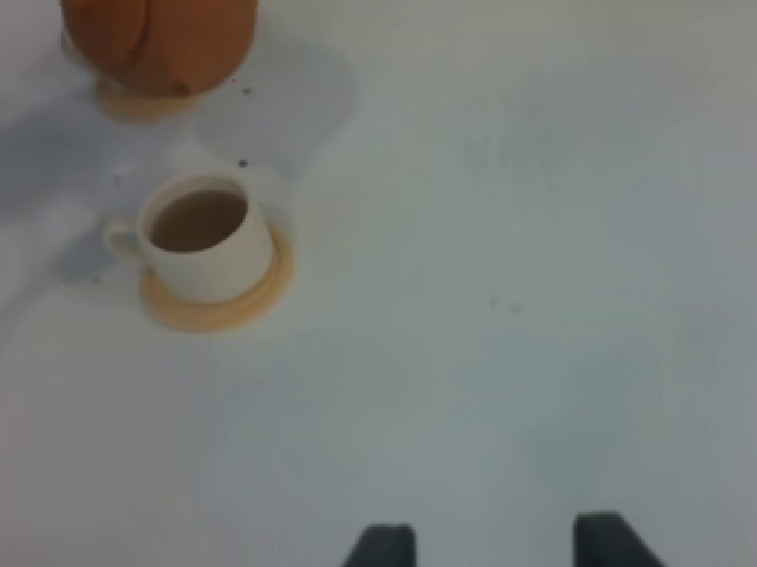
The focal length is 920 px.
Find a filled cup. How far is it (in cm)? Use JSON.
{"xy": [201, 236], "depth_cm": 47.3}
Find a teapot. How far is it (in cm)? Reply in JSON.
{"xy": [159, 16], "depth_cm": 40.1}
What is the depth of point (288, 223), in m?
0.507
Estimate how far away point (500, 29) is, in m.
0.597
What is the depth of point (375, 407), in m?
0.431
